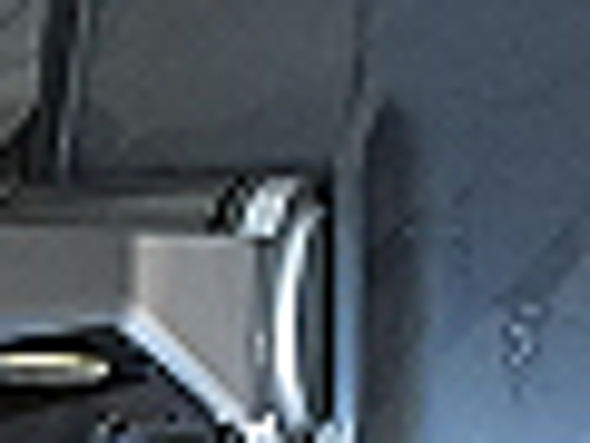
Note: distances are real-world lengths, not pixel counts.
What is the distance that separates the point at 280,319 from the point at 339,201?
0.071 m

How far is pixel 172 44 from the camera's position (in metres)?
0.518

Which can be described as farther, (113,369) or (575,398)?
(575,398)

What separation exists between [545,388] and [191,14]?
0.282 meters

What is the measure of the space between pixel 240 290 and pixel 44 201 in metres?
0.128

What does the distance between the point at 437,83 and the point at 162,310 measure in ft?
0.691

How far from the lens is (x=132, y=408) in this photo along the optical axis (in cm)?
29.4

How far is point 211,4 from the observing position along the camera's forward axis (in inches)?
20.38

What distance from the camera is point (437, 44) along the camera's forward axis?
446 mm

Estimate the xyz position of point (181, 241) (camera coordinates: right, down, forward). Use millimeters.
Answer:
(-40, 7, 300)

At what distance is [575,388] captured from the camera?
0.407 meters

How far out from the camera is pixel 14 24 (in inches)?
20.35

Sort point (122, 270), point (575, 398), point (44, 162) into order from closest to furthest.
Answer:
point (122, 270), point (575, 398), point (44, 162)

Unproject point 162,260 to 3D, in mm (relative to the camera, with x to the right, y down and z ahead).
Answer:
(-45, 13, 290)

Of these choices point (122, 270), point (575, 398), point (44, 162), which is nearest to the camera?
point (122, 270)

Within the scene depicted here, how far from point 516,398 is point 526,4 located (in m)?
0.182

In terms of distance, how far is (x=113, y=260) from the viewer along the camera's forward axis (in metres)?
0.265

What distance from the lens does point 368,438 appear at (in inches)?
16.64

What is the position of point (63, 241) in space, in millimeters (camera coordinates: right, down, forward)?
(-66, 5, 241)

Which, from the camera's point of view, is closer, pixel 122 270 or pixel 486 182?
pixel 122 270

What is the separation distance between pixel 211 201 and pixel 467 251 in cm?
12.5

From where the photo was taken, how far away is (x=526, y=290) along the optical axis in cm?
41.8

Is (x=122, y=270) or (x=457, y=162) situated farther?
(x=457, y=162)
